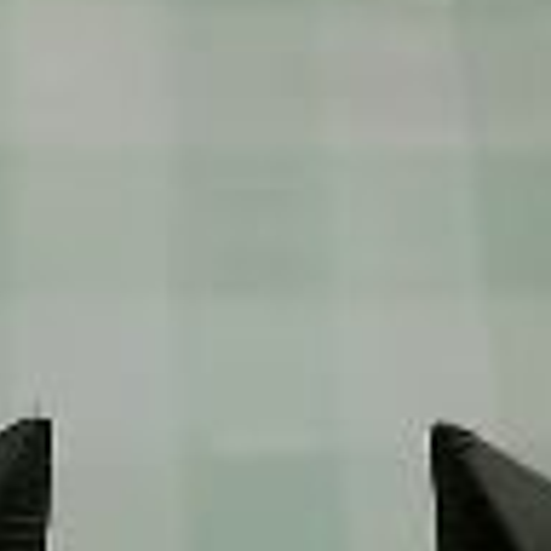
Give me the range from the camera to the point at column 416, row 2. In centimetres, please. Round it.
Roughly 36 centimetres from the viewpoint.
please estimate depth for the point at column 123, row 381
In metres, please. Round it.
It's about 0.33 metres away.
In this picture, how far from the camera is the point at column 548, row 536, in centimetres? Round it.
I'd say 10 centimetres.
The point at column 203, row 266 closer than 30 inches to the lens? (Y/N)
Y
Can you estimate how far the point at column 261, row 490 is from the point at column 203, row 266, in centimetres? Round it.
Straight line: 6 centimetres.
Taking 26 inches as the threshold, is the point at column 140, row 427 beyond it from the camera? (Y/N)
N
